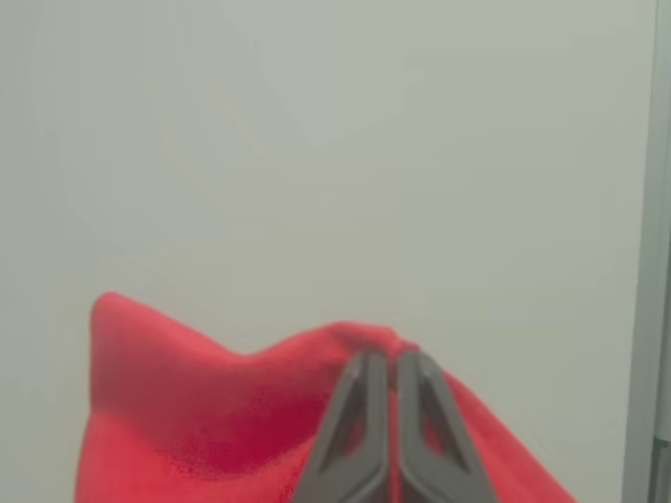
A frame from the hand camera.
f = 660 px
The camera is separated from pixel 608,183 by 57.8 cm.
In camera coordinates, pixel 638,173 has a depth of 57.9 cm.
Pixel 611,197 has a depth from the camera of 57.9 cm.
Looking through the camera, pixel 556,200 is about 57.9 cm away.
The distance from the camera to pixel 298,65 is 57.3 cm.
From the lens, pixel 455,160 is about 57.7 cm away.
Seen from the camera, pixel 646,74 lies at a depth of 57.2 cm.
